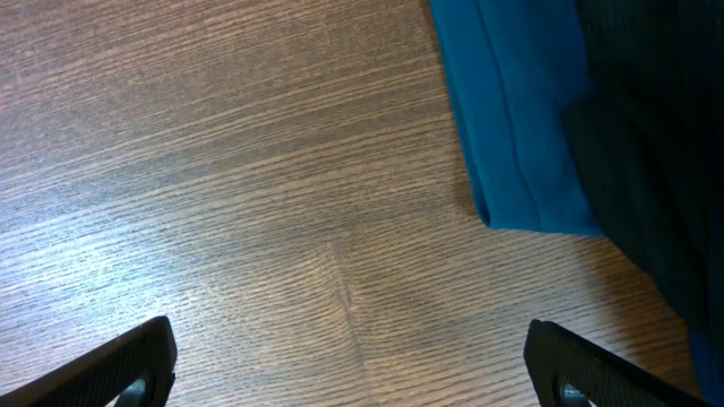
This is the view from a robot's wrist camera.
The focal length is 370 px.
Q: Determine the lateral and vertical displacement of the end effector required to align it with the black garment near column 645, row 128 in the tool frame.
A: 10.8cm to the right, then 4.0cm up
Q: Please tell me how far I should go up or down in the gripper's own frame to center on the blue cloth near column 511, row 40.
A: 7.0cm up
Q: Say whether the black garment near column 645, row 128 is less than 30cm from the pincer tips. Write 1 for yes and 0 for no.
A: 1
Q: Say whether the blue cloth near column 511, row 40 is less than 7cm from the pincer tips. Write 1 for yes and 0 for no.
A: 0
